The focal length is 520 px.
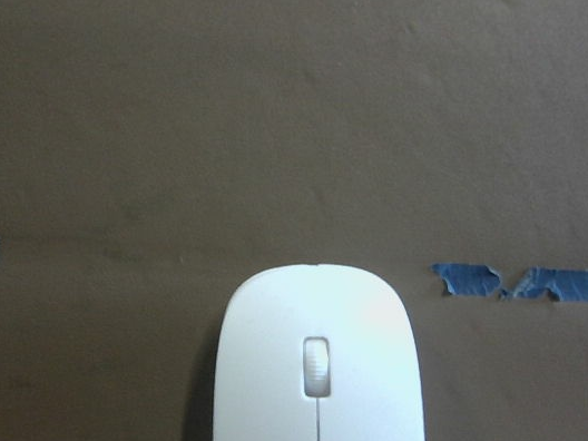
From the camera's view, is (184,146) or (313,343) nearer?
(313,343)

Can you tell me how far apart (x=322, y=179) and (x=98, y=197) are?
0.074 metres

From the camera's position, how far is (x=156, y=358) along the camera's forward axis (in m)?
0.169

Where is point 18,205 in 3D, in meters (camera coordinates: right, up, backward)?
(-0.091, 0.005, -0.169)

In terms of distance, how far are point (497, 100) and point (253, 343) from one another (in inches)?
4.29

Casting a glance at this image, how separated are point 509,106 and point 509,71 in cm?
1.1

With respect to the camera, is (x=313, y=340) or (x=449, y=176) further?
(x=449, y=176)

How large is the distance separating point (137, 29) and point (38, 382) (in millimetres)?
121

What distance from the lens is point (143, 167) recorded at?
0.169 meters

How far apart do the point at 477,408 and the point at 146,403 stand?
0.108 m

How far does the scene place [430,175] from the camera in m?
0.169

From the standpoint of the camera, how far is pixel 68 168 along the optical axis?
169 millimetres

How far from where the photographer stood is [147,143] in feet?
0.554

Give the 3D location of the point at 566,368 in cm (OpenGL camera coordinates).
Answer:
(8.8, -4.8, -16.9)

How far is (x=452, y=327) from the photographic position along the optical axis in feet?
0.554

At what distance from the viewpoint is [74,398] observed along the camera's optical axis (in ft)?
0.553

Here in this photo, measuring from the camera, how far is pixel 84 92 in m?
0.169

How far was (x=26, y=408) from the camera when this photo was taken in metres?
0.168

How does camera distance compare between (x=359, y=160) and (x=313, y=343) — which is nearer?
(x=313, y=343)

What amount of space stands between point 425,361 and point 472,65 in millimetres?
97

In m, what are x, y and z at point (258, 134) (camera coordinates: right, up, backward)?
(-0.011, 0.028, -0.169)
